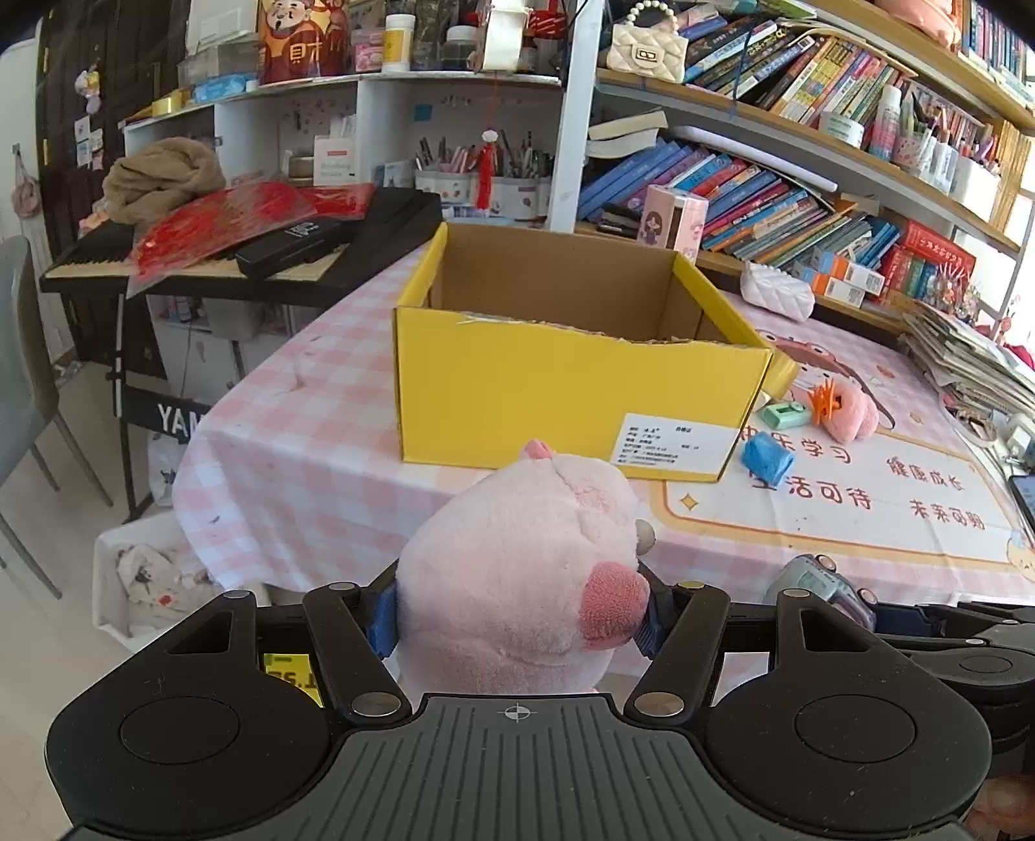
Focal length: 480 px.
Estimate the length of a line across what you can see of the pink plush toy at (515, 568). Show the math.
True size ≈ 6.1 cm
Edges: (395, 575), (639, 562)
Size in the image = sqrt((639 - 395)^2 + (575 - 562)^2) = 244 px
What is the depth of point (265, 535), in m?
0.404
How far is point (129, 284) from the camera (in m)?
0.547
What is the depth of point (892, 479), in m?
0.378
